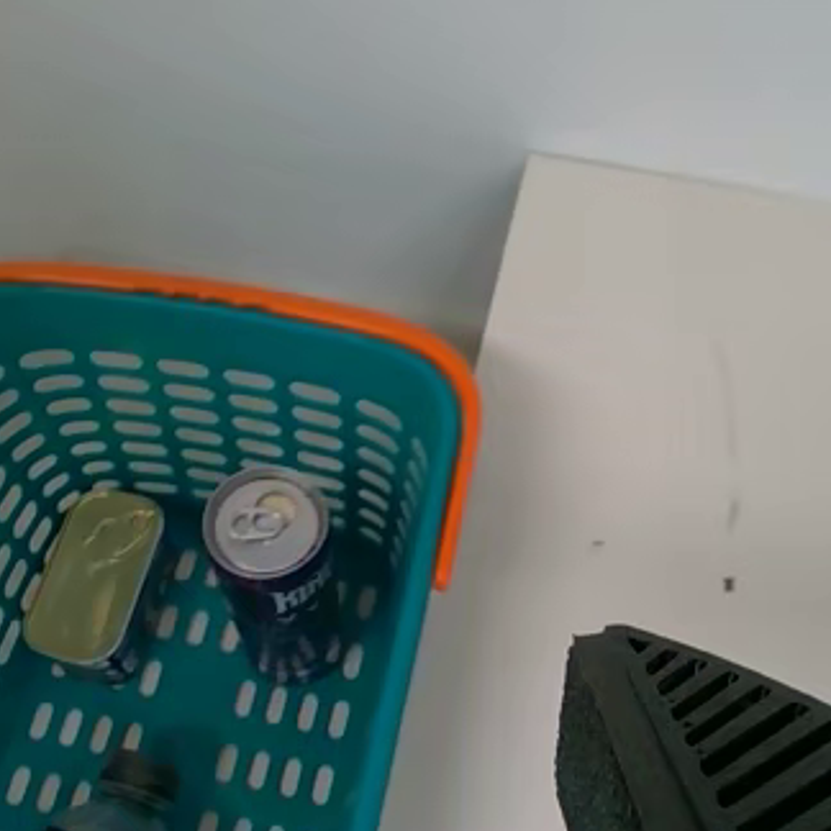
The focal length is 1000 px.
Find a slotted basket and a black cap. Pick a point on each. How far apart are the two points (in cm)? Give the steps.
Slotted basket: pixel (6, 388), depth ≈ 50.7 cm
Black cap: pixel (129, 773), depth ≈ 49.7 cm
Gap in the image plane ≈ 20.4 cm
Depth gap = 50.7 - 49.7 = 1.0 cm
Distance = √(gap in the image plane² + depth gap²) = √(20.4² + 1.0²) = 20.4 cm
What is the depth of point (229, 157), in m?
0.586
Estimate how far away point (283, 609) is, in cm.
45.6
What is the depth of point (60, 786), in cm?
55.2
